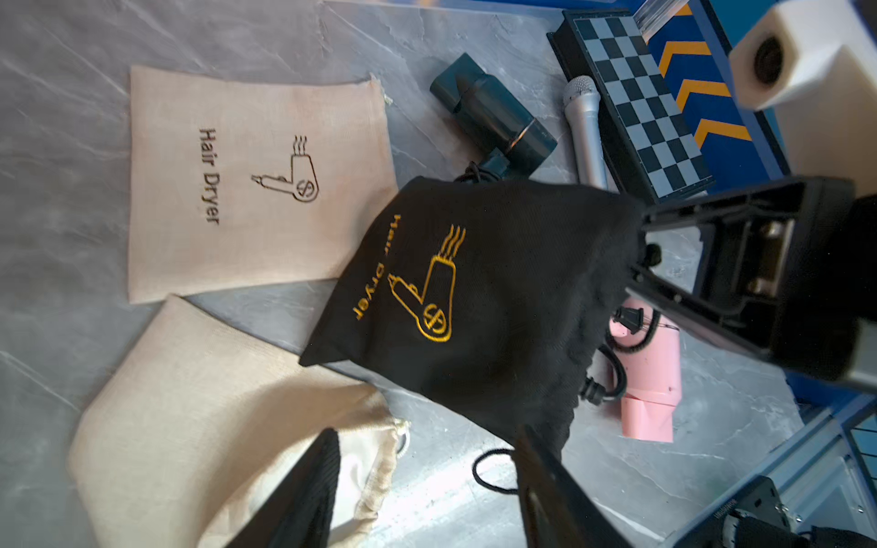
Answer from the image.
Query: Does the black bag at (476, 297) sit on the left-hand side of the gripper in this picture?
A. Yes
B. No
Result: B.
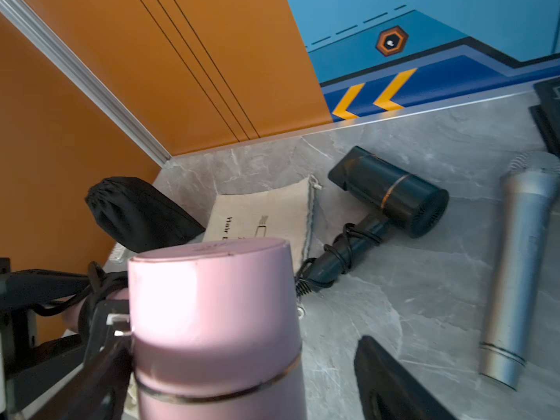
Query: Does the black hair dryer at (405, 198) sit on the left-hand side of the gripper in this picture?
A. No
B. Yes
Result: A.
